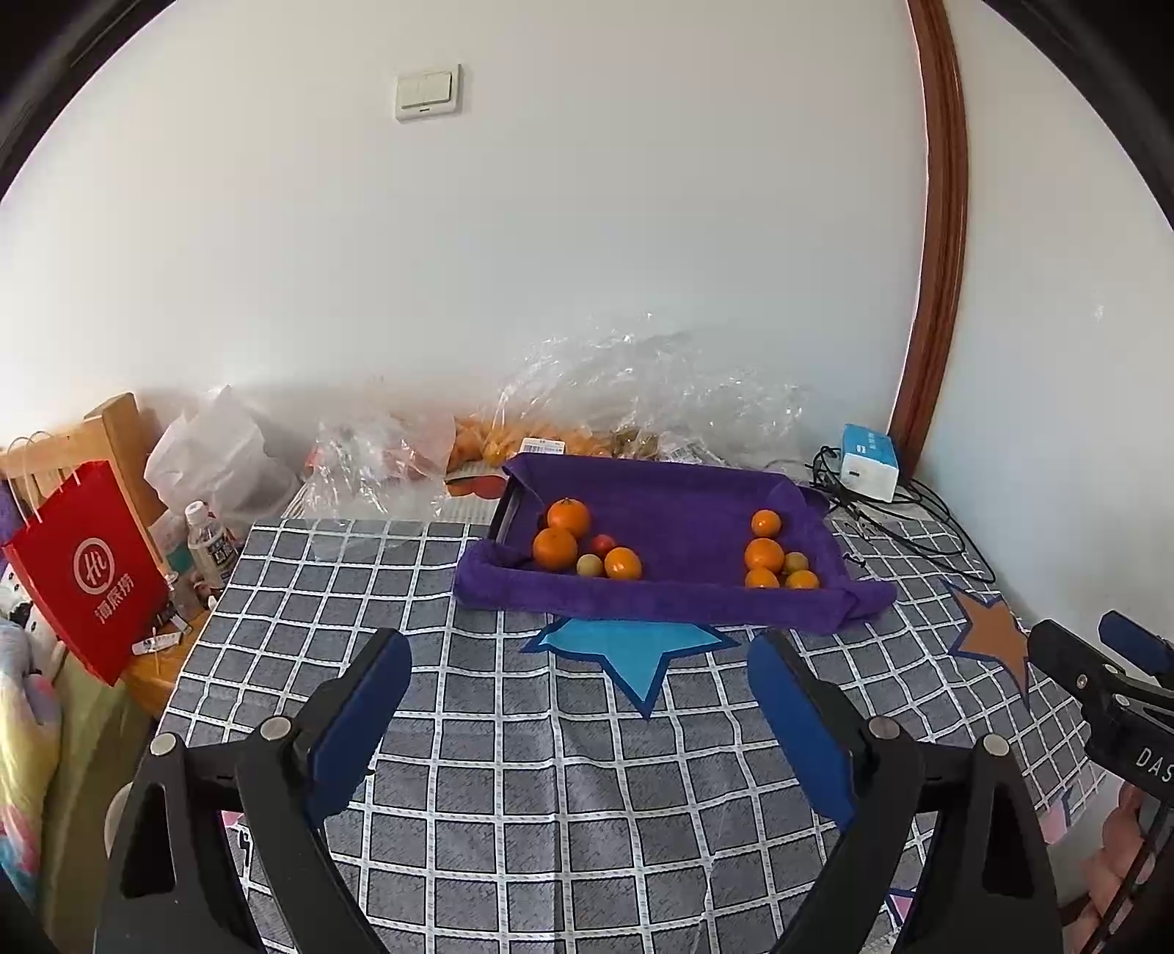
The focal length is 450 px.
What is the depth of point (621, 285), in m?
0.56
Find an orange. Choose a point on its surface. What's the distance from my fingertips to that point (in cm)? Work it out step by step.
Where the fingertips would meet: pixel (579, 627), depth ≈ 13.1 cm
Orange: pixel (556, 551), depth ≈ 39.9 cm
Forward = object depth - fingertip depth = 39.9 - 13.1 = 26.8 cm
Right of the fingertips ≈ -2.1 cm
Down from the fingertips ≈ 0.2 cm
Total distance = √(forward² + right² + down²) = √(26.8² + (-2.1)² + 0.2²) = 26.9 cm
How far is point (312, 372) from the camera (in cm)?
58.1
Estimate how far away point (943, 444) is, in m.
0.58
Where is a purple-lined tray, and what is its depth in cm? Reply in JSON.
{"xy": [682, 514], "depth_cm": 49.3}
